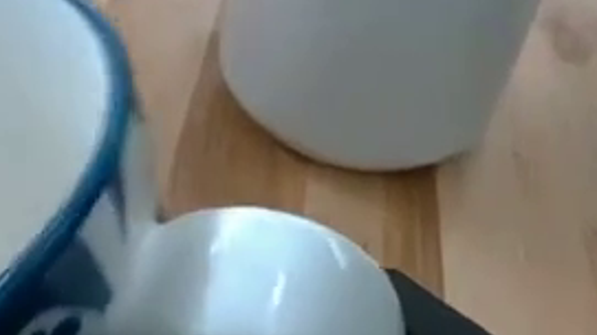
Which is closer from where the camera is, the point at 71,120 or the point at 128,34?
the point at 71,120

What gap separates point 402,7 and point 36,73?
127 mm

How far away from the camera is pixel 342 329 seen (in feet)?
0.24

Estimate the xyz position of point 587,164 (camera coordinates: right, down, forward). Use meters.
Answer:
(0.105, -0.001, 0.264)

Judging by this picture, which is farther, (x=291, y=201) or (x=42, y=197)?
(x=291, y=201)

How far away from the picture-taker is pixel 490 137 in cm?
26.6

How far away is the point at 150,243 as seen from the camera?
0.260ft

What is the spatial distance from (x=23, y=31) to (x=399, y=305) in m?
0.06

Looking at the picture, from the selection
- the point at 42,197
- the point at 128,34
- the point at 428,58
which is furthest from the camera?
the point at 128,34

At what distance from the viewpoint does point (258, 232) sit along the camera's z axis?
7.8 cm

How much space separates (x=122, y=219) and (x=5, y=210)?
0.037 ft

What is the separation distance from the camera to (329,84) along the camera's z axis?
210 millimetres

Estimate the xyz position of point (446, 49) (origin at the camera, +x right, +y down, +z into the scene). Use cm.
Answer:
(4.1, -3.3, 19.9)

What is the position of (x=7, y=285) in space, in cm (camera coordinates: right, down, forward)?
(-2.5, 1.0, 6.0)

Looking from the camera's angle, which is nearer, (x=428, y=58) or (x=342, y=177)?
(x=428, y=58)

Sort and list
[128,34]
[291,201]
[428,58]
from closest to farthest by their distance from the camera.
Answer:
1. [428,58]
2. [291,201]
3. [128,34]

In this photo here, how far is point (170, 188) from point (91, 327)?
0.505 ft

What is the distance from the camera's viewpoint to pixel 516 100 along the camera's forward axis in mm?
284

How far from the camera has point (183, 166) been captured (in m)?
0.23

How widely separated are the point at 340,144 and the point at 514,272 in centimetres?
6.7

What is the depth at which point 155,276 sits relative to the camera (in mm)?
76

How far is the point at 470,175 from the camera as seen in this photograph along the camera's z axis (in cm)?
25.0

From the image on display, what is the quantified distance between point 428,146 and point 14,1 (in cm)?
15.9
